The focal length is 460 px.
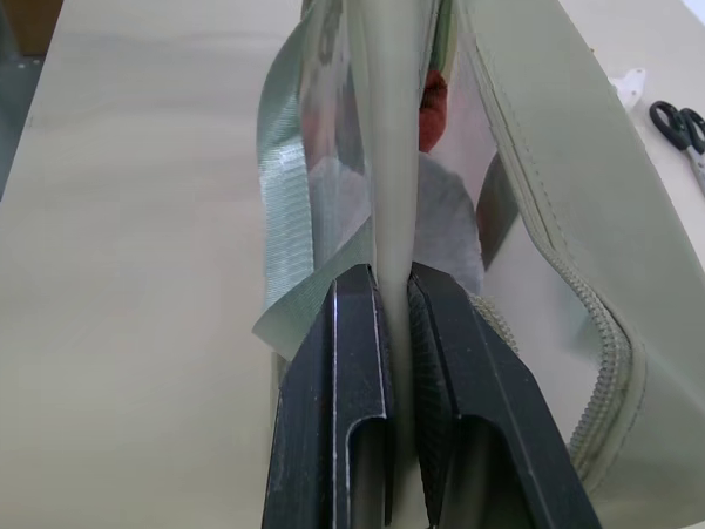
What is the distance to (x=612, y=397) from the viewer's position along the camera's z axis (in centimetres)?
7.4

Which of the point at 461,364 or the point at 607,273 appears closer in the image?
the point at 461,364

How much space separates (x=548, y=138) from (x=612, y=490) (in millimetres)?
76

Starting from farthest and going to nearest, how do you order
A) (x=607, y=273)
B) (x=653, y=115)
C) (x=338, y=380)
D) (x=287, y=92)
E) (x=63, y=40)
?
(x=653, y=115), (x=63, y=40), (x=287, y=92), (x=607, y=273), (x=338, y=380)

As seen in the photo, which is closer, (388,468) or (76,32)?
(388,468)

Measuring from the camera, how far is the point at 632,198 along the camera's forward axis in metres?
0.109

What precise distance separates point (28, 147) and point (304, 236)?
20.3cm

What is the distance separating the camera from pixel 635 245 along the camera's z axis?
0.339 ft

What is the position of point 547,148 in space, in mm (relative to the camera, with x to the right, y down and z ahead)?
(46, -28, 110)

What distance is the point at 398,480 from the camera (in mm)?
71

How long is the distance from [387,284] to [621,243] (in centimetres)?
5.8

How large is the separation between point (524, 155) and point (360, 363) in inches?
2.81

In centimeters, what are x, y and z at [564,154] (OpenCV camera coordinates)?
(5.0, -2.6, 11.0)

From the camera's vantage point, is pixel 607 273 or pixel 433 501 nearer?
pixel 433 501

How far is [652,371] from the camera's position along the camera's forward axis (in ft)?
0.254

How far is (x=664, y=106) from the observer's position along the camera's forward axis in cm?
45.4

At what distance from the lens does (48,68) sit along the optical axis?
12.04 inches

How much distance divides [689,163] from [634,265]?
0.427m

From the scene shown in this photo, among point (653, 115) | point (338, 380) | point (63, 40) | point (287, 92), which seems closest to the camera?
point (338, 380)

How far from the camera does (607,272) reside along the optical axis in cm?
9.9

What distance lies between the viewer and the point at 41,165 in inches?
10.28

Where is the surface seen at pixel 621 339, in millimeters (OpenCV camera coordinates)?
(45, 12, 78)
